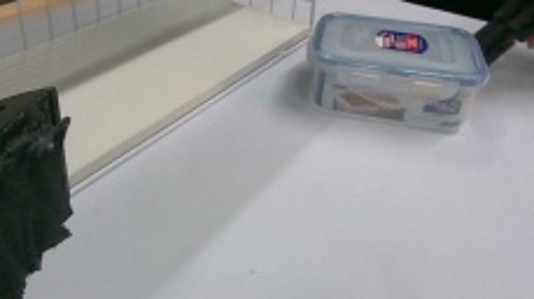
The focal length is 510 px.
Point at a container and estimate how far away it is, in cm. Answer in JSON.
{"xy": [399, 71], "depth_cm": 35.9}
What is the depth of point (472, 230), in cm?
29.0
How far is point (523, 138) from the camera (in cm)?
37.3
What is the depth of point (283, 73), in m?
0.441
